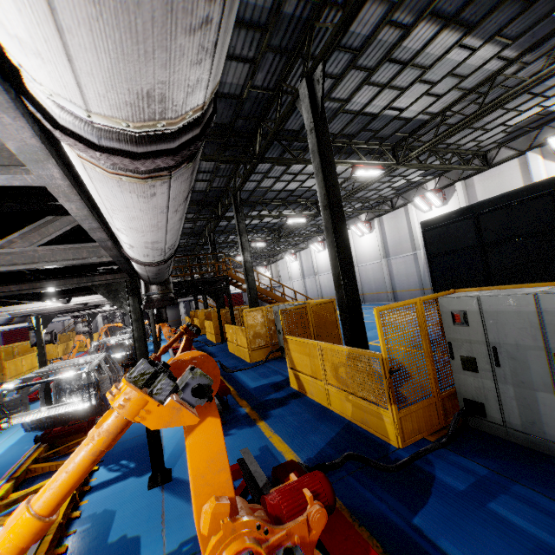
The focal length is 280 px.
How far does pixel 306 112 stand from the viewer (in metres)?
7.15

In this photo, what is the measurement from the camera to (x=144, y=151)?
31.1 inches

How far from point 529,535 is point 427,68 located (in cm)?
1152

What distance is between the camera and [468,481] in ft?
11.5

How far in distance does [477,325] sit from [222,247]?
3092 cm

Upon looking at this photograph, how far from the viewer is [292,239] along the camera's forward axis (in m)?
36.1

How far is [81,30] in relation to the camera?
1.47 feet

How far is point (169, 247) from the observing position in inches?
87.6

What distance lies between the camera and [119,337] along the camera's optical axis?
14.3m

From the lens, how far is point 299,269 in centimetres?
4059

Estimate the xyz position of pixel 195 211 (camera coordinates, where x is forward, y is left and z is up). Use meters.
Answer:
(19.08, 5.63, 4.56)

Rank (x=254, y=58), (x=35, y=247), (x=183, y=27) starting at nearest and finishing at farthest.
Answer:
(x=183, y=27), (x=35, y=247), (x=254, y=58)

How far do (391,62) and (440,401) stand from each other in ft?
31.2

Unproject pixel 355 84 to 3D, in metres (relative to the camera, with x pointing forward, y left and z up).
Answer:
(9.31, -2.63, 6.48)

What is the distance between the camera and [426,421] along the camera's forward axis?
467cm

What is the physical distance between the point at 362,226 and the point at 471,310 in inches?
929

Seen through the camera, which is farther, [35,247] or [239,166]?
[239,166]

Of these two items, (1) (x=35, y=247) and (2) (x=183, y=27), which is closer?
(2) (x=183, y=27)

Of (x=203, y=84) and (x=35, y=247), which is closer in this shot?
(x=203, y=84)

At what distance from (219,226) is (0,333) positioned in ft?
141

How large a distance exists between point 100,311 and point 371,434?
739 inches

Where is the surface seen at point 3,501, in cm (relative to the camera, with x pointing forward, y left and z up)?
(456, 451, -369)

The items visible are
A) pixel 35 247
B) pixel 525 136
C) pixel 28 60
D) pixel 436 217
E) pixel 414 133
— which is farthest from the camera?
pixel 525 136
